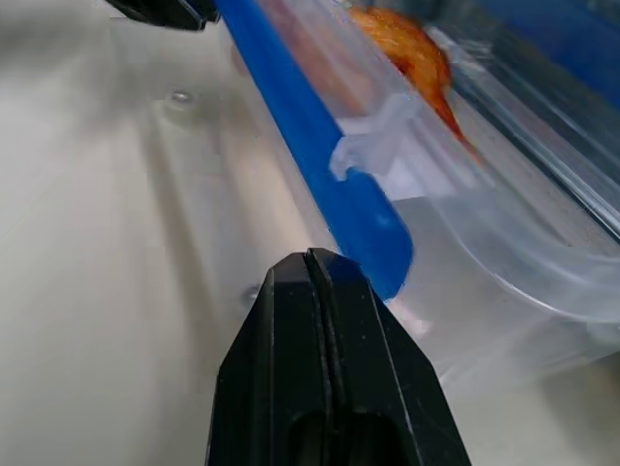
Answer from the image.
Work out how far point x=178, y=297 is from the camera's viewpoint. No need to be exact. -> Estimated at 6 in.
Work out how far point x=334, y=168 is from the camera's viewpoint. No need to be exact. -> Estimated at 4 in.
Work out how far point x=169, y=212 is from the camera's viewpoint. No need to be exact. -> Estimated at 7 in.
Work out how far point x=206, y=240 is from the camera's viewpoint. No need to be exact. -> Estimated at 7 in.
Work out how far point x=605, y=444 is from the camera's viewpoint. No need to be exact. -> Estimated at 6 in.
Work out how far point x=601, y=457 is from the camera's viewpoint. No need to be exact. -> Estimated at 6 in.
